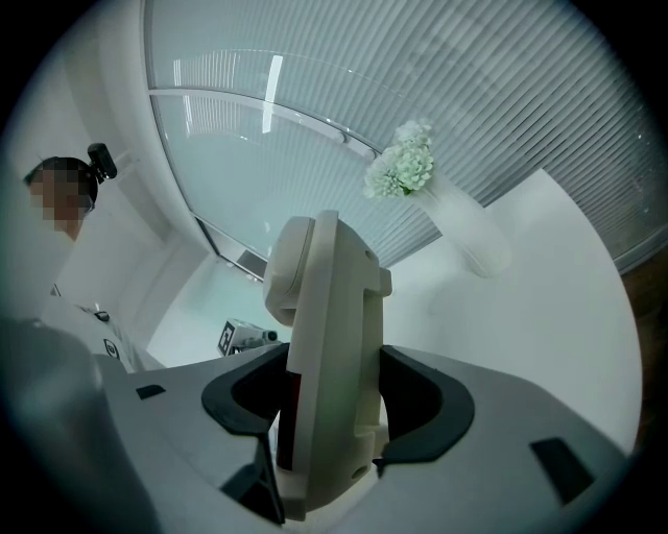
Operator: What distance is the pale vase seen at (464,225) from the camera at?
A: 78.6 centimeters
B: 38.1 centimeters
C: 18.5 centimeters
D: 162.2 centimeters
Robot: C
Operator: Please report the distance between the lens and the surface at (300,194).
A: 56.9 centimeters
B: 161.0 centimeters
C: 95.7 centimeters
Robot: A
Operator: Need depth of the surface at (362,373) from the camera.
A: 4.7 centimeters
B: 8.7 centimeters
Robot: B
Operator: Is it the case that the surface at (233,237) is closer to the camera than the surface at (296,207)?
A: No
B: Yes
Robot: A
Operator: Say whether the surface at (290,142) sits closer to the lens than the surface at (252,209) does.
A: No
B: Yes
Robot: B
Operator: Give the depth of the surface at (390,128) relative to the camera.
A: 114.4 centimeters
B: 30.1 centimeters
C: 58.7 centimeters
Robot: B
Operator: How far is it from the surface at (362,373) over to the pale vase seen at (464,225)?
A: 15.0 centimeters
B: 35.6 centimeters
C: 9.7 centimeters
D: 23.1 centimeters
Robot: D
